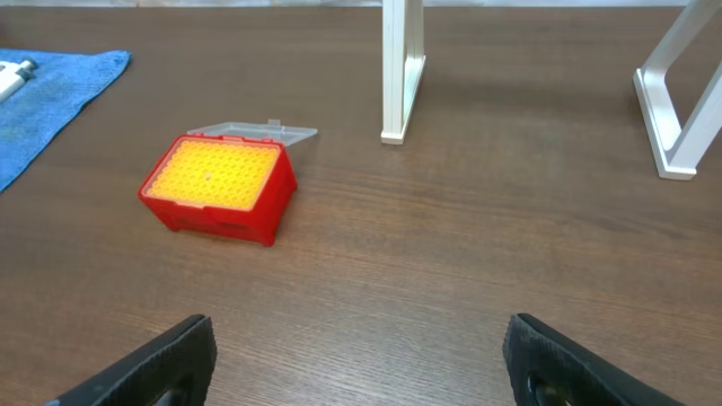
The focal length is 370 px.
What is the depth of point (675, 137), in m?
0.372
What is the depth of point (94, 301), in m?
0.349
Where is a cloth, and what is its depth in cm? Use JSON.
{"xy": [51, 95], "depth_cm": 57.3}
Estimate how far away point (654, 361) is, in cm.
26.8
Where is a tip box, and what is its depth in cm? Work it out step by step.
Pixel: (220, 186)
Endpoints: (151, 172), (292, 195)
Size in pixels = sqrt((292 - 151)^2 + (195 - 172)^2) = 143 px
Actual size ≈ 13.7 cm
Distance from the camera = focal length * actual size / size in pixels = 370 * 13.7 / 143 = 35.4 cm
